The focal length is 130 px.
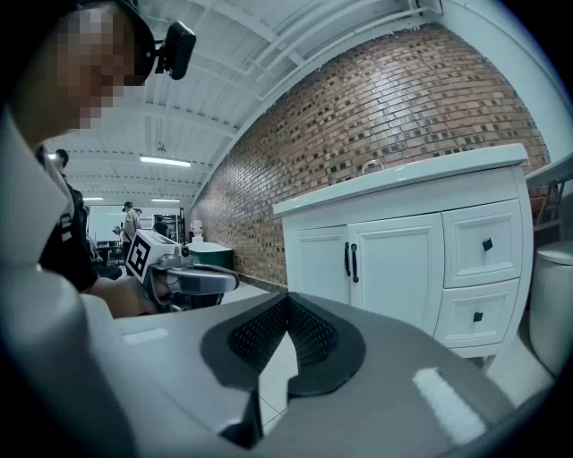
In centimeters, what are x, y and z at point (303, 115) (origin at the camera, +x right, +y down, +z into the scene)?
(16.4, -112.8, 114.0)

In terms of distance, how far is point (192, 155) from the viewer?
284.7 cm

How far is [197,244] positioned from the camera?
8.214 feet

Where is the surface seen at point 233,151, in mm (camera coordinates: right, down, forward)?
(-1074, -1486, 2360)

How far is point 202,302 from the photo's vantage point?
0.19 meters

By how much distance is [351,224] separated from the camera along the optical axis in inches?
17.69

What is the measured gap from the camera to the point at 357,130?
2.617 ft

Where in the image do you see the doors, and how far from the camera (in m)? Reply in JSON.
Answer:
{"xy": [376, 268], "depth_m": 0.387}

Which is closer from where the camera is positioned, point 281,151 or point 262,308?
point 262,308

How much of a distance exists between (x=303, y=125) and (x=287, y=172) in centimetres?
50.0

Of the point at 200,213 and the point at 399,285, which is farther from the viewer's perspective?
the point at 200,213

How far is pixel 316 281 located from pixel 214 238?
10.522ft

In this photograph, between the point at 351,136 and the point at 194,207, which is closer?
the point at 351,136

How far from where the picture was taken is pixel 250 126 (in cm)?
191.6

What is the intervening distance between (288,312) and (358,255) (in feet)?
1.32

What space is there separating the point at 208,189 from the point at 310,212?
4.11 m

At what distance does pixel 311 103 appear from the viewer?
1066 mm

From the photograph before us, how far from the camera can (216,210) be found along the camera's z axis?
295.2cm
